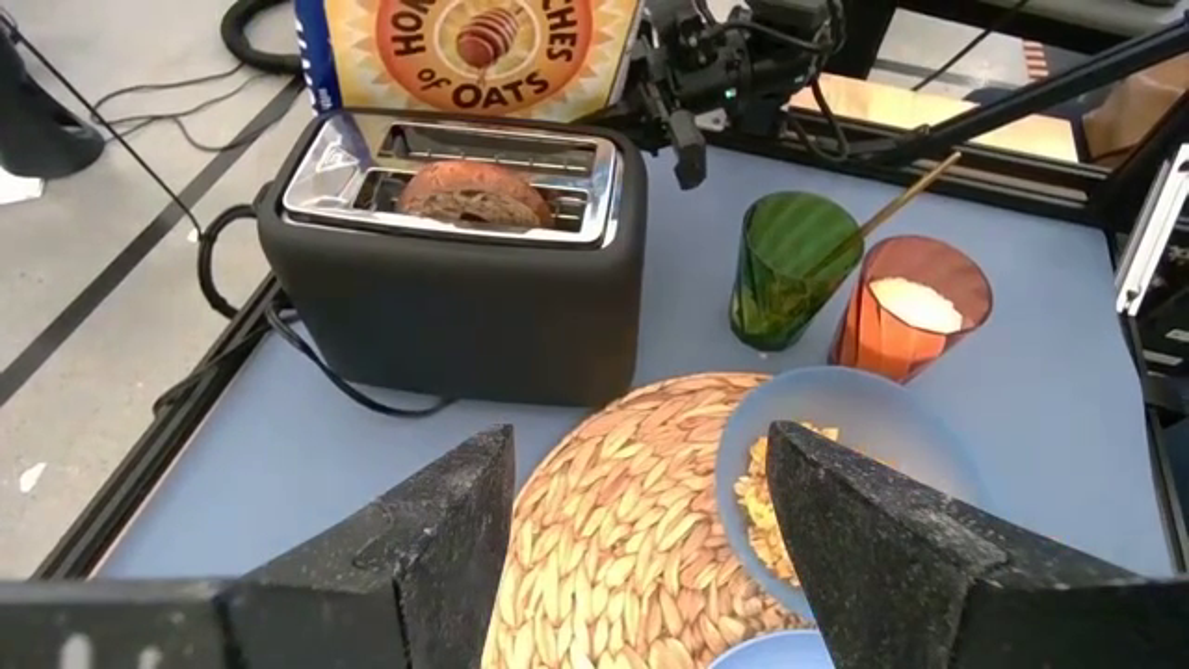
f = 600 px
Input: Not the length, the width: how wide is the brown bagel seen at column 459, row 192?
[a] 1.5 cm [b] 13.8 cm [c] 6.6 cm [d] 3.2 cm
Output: d
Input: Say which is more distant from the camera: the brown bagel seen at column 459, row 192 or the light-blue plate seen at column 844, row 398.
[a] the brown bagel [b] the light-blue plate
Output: b
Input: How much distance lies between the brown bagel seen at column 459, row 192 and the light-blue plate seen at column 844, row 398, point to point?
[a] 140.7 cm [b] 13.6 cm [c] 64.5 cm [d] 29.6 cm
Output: d
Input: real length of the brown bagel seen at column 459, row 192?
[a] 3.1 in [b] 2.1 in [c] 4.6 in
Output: a
